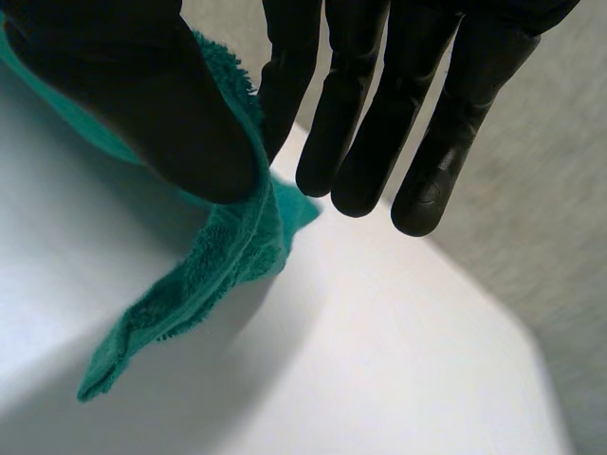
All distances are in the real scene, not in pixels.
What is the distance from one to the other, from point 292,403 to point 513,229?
53.1 cm

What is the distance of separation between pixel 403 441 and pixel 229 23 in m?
0.73

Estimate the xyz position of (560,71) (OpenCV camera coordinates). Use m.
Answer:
(0.379, -0.223, 0.540)

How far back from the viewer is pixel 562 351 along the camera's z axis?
644 mm

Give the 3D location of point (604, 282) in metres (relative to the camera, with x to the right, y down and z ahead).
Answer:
(0.485, 0.092, 0.589)

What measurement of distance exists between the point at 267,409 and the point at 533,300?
0.59 metres

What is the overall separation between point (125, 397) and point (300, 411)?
11.2 centimetres

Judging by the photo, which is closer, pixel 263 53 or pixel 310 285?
pixel 310 285

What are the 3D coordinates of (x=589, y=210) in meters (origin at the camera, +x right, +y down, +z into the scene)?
(0.447, -0.021, 0.572)

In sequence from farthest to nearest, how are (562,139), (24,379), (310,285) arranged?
(562,139)
(310,285)
(24,379)

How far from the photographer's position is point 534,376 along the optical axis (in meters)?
0.55

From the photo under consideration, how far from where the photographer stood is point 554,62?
1.767 ft

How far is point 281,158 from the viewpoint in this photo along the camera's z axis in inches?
22.50

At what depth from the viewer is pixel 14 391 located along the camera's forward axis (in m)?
0.17

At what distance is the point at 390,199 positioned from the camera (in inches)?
26.80

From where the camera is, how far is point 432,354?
39.3 centimetres

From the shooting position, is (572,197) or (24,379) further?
(572,197)

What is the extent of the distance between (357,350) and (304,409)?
0.09 meters

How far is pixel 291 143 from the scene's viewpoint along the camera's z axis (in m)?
0.64

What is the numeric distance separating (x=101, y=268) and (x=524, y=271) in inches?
25.54

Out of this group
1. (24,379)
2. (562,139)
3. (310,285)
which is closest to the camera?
(24,379)

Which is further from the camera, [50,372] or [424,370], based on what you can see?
[424,370]

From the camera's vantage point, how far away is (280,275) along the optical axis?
0.34 metres
